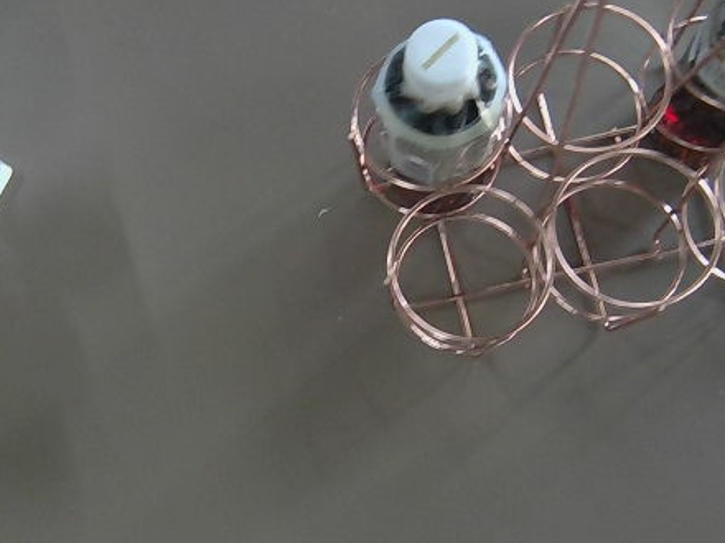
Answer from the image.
**Question:** Distance between the surface at x=218, y=143 and the surface at x=486, y=298 please
(in cm) Roughly is fine. Just the number.
**Answer:** 22

**Question:** So how far away from us is the surface at x=486, y=298 in this picture? (in cm) Roughly is fine. Just the number.
**Answer:** 51

**Question:** What's the distance to the surface at x=10, y=463 from the camera position? (in cm) Roughly is fine. Just the number.
**Answer:** 52

**Question:** Give me the direct distance from the surface at x=648, y=323 to the surface at x=78, y=486. (in cm) Roughly is fine. Just the number.
**Answer:** 40

**Question:** Give me the range from the camera to the surface at x=218, y=143. (in cm) Roughly is fine. Just the number.
**Answer:** 54

**Question:** Estimate, in the real 3D scene, the distance from the surface at x=356, y=277 to the surface at x=10, y=463. (in cm) Roughly is fine. Just the number.
**Answer:** 27

